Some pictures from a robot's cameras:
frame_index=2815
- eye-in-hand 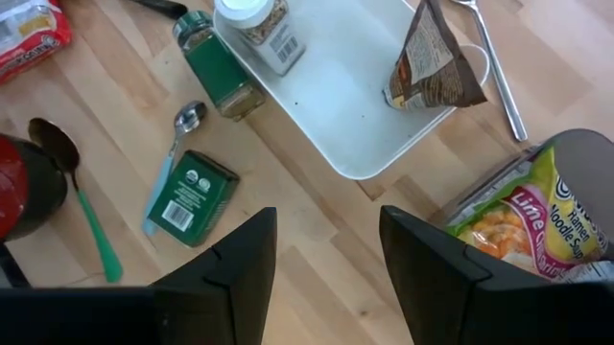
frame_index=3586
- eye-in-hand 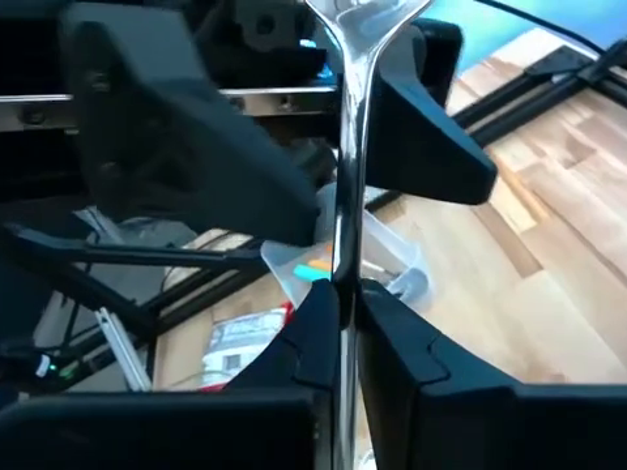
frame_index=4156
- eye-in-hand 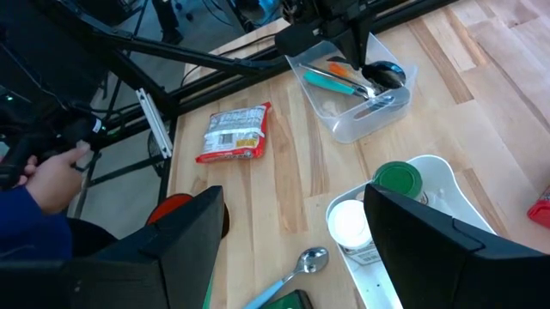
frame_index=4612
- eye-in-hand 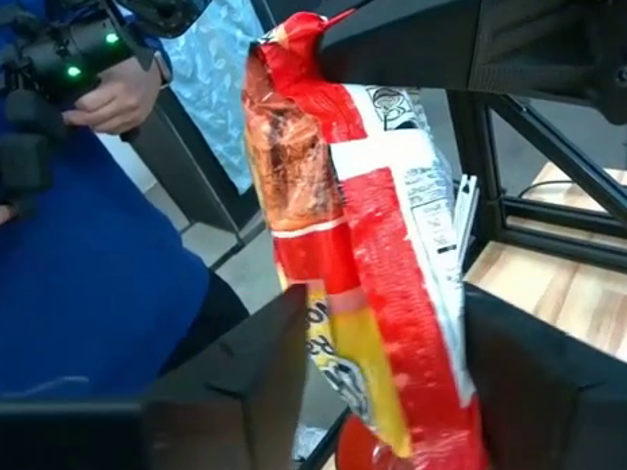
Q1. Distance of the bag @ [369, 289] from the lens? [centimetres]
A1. 9.1 centimetres

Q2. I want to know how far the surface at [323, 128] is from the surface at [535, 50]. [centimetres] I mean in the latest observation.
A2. 5.5 centimetres

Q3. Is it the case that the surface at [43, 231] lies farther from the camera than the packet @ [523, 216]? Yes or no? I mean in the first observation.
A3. yes

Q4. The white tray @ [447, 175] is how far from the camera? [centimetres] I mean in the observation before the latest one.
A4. 28.7 centimetres

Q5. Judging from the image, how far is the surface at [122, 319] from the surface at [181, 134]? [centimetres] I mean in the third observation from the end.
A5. 62.9 centimetres

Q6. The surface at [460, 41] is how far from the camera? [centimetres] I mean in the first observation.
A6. 30.3 centimetres

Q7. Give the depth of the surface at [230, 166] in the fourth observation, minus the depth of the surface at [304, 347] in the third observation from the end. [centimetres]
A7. 228.1 centimetres

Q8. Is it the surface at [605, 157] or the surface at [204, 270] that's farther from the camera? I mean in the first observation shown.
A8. the surface at [605, 157]

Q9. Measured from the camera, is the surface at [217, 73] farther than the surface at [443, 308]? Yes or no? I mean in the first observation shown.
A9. yes

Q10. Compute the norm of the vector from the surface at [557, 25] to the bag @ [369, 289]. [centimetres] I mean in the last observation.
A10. 7.4 centimetres

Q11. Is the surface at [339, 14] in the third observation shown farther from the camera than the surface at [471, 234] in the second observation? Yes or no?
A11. no

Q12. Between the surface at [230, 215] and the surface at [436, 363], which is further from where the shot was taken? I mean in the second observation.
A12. the surface at [230, 215]

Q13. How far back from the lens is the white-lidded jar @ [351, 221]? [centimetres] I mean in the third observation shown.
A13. 26.0 centimetres

